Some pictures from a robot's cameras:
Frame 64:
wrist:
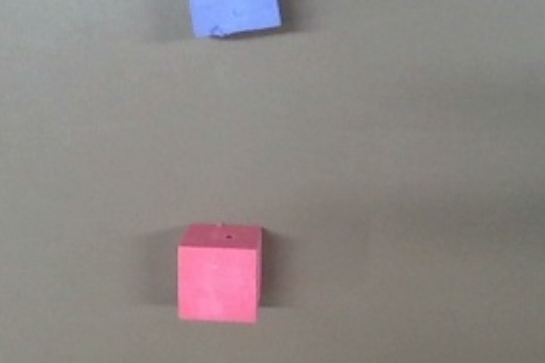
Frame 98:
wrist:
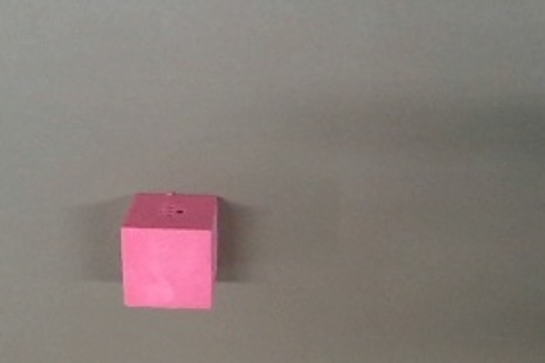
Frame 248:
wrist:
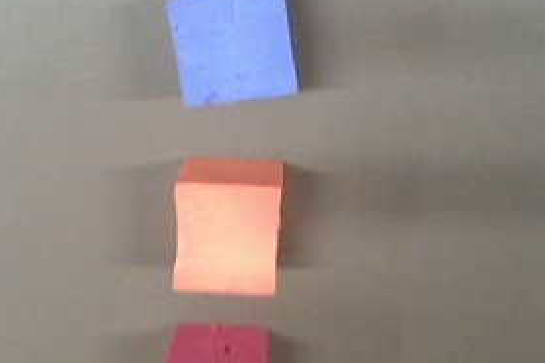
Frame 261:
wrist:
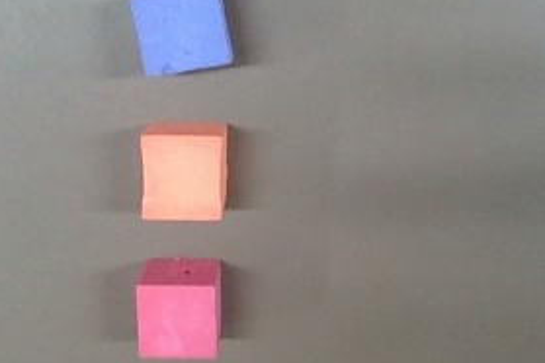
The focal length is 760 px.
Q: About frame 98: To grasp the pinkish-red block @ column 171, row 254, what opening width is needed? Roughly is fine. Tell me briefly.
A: About 65 mm.
